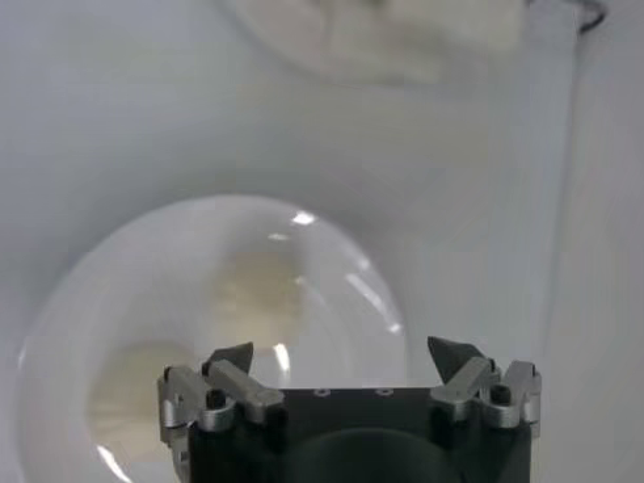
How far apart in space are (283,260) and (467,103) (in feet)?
0.866

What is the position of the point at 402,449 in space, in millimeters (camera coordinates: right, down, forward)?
(24, 63, 130)

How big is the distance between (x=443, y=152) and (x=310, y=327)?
0.228m

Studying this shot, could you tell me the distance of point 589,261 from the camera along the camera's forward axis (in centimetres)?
47.2

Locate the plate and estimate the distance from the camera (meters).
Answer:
[333,302], 0.400 meters

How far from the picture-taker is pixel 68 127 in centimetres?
33.2

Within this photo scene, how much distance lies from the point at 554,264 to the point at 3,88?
22.18 inches

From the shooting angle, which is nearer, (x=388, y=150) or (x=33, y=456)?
(x=33, y=456)

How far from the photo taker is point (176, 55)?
0.358m

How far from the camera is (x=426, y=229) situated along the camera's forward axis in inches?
17.64

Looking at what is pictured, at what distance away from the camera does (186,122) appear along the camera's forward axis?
0.362 meters

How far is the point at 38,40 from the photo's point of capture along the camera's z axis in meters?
0.324

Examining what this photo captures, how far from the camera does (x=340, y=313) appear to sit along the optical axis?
40.3 centimetres

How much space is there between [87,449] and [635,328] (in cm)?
50.6

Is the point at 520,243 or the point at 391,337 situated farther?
the point at 520,243

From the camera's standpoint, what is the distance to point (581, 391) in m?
0.456

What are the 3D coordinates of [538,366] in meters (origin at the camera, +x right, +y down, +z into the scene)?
(0.258, 0.150, 0.509)

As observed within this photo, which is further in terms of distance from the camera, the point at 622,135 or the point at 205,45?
the point at 622,135
